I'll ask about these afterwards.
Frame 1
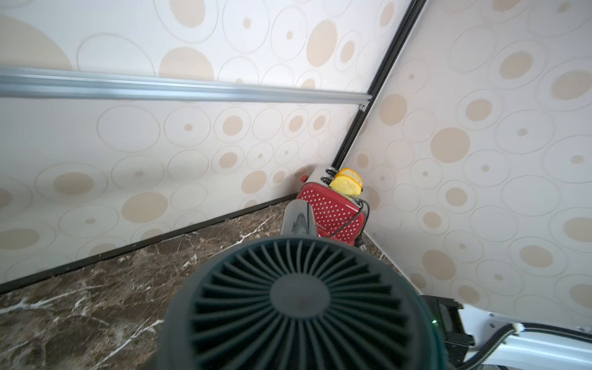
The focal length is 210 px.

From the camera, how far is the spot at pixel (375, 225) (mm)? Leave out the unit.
927
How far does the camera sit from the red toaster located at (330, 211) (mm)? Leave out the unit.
726
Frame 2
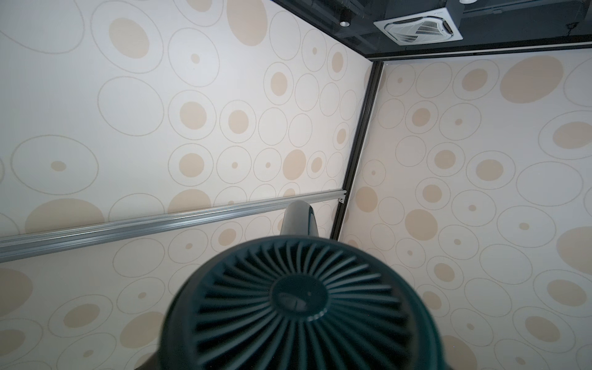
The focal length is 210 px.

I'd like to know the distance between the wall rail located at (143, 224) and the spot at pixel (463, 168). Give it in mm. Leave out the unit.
893
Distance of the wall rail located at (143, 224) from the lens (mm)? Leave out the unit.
467
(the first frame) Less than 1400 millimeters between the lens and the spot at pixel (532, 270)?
yes
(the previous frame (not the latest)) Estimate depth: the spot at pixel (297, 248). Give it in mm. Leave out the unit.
77
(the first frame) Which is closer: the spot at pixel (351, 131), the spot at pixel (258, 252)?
spot at pixel (258, 252)
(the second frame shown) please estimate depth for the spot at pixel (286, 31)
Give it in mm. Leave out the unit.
555
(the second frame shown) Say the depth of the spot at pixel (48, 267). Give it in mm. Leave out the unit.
409
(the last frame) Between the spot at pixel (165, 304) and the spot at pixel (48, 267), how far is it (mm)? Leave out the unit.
280
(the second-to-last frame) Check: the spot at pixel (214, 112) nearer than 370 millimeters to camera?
no
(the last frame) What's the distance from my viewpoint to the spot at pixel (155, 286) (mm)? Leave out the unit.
562
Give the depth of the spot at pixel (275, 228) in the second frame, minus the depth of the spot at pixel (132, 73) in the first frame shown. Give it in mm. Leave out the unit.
409
